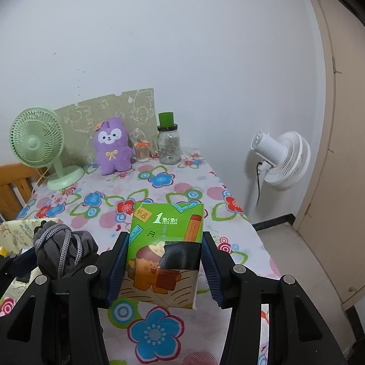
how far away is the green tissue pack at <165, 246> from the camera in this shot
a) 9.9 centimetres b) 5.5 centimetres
a
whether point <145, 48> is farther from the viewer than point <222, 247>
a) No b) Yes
b
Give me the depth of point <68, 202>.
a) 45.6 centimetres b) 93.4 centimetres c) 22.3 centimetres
a
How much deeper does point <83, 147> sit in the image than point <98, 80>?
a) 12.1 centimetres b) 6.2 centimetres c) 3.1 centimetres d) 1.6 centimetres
a
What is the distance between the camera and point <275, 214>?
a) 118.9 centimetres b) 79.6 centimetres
a
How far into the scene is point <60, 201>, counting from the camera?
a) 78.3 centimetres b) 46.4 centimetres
b
